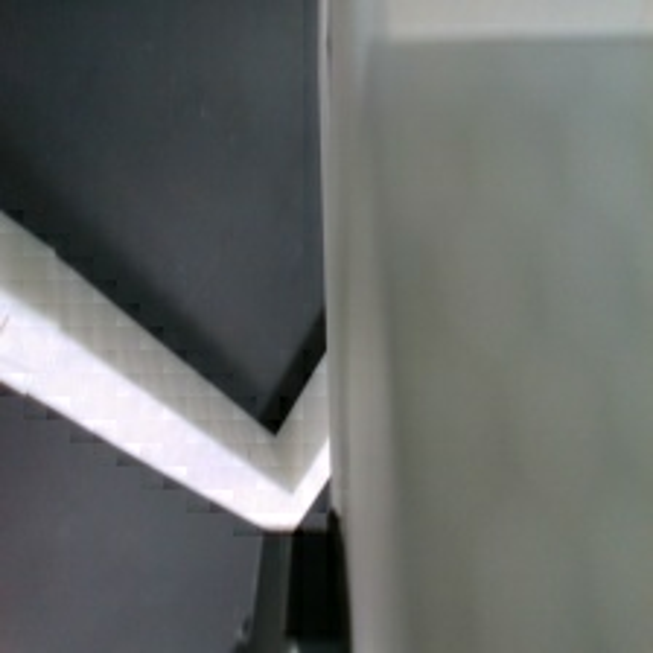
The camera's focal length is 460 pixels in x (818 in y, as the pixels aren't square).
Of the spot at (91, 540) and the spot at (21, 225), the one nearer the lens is the spot at (21, 225).
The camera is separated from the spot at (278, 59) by 21.5 cm.
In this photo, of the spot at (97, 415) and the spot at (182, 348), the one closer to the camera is the spot at (97, 415).
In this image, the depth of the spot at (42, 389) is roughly 18.4 cm.
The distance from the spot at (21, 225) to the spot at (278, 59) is 11.5 cm.
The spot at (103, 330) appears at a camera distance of 20.4 cm.
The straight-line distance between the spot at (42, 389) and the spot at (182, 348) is 7.4 cm.
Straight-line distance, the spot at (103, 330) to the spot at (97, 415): 2.1 cm.
